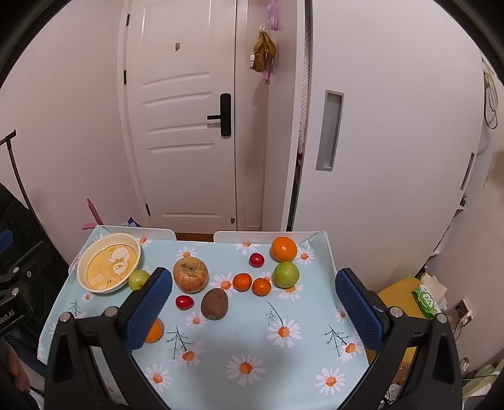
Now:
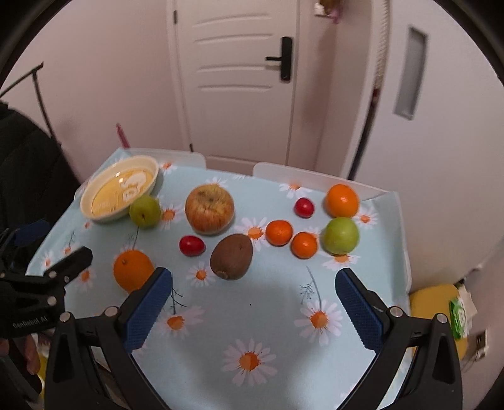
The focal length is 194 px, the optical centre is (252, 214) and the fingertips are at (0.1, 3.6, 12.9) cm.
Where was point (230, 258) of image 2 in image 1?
[214, 306]
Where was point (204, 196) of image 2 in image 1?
[186, 267]
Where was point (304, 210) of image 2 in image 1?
[257, 262]
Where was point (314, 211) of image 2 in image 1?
[264, 261]
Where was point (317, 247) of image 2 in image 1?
[270, 286]
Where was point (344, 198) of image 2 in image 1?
[284, 247]
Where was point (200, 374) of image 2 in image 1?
[214, 385]
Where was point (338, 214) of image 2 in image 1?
[282, 259]
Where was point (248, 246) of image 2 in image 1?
[223, 295]
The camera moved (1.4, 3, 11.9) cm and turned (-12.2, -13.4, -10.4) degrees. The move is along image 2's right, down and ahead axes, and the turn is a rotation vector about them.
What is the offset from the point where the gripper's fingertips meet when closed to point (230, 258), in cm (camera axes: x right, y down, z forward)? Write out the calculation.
In image 1: (214, 306)
Lens distortion: too large to triangulate
Estimated depth ≈ 21.8 cm
Right of the camera = (x − centre x) × depth ÷ focal length = (230 − 252) × 21.8 ÷ 194 = -2.5 cm
Down from the camera = (y − centre y) × depth ÷ focal length = (258 − 214) × 21.8 ÷ 194 = 4.9 cm
Offset = (right, down, depth) − fingertips = (-2.5, 4.9, 21.8) − (0.1, 3.6, 12.9) = (-2.6, 1.3, 8.9) cm
Would the fingertips close on that exact spot? no
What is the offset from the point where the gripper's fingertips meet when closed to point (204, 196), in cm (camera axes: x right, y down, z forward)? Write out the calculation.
In image 1: (186, 267)
Lens distortion: too large to triangulate
Estimated depth ≈ 25.4 cm
Right of the camera = (x − centre x) × depth ÷ focal length = (204 − 252) × 25.4 ÷ 194 = -6.3 cm
Down from the camera = (y − centre y) × depth ÷ focal length = (196 − 214) × 25.4 ÷ 194 = -2.4 cm
Offset = (right, down, depth) − fingertips = (-6.3, -2.4, 25.4) − (0.1, 3.6, 12.9) = (-6.4, -6.0, 12.5) cm
Would the fingertips close on that exact spot? no
